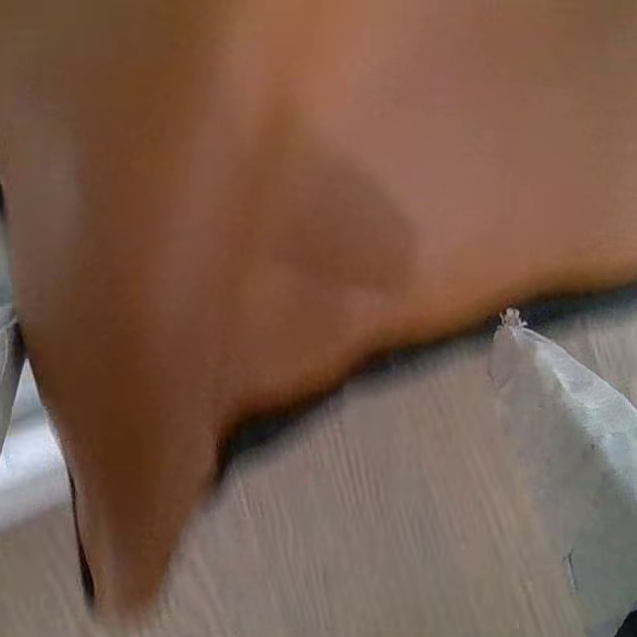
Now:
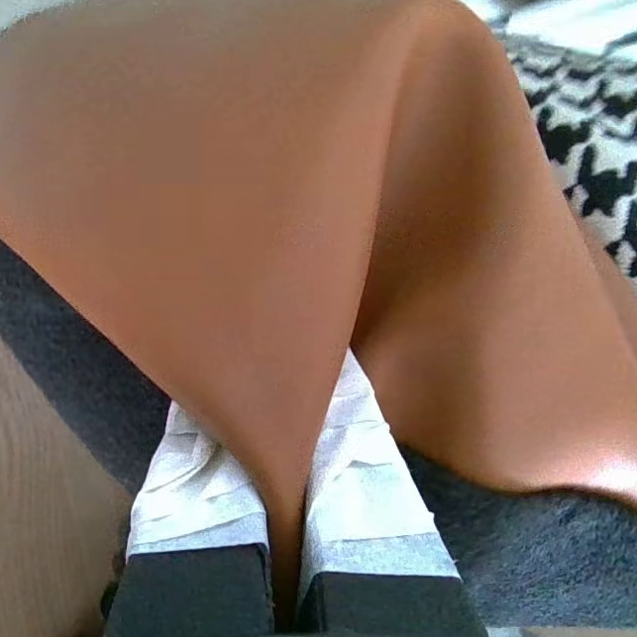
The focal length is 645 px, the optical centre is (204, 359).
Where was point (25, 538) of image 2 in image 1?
out of view
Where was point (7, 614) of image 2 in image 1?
out of view
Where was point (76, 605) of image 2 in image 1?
out of view
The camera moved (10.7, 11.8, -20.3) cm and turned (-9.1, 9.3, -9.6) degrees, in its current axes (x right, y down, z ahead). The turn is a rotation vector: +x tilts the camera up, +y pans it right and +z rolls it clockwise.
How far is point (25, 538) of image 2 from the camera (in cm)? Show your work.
Same point in image 1: out of view, so can't triangulate
Depth: about 58.5 cm
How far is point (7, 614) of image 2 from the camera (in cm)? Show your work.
Same point in image 1: out of view, so can't triangulate
Depth: about 58.6 cm
